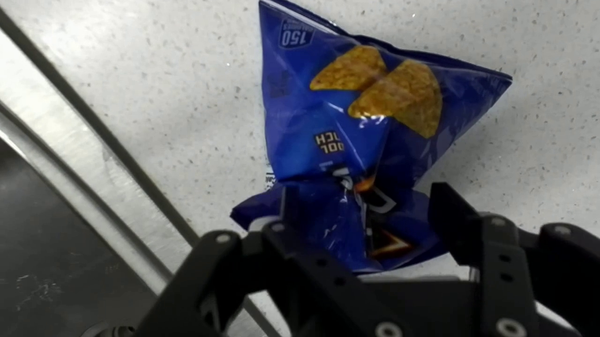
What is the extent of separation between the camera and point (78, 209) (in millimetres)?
209

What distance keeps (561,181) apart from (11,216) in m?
0.47

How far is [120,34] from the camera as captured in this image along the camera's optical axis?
179 millimetres

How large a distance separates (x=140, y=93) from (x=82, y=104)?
0.03 meters

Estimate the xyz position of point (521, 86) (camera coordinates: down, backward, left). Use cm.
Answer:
(-4.9, -21.4, -13.6)

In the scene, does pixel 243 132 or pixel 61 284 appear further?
pixel 61 284

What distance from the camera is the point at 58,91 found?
18.3 cm

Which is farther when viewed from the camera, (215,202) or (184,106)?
(215,202)

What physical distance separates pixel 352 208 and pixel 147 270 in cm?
15.1

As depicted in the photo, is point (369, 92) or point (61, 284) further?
point (61, 284)

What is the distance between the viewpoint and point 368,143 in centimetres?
14.2

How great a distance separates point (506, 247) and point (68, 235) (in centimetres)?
38.8

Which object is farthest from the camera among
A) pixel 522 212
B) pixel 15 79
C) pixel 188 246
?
pixel 522 212

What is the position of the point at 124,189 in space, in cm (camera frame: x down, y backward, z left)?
(1.5, -20.3, 10.6)

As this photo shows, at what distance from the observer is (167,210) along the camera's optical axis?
0.21m

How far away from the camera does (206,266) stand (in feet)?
0.33

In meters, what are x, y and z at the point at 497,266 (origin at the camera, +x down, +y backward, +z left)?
(0.027, -0.089, -0.051)

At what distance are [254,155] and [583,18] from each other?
21.3 cm

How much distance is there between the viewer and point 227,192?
21.4 centimetres

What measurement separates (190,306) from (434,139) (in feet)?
0.41

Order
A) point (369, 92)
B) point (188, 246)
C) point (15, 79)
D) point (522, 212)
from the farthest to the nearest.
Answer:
point (522, 212)
point (188, 246)
point (15, 79)
point (369, 92)

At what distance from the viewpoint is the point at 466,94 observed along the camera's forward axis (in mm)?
161

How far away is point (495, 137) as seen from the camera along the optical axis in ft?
0.73
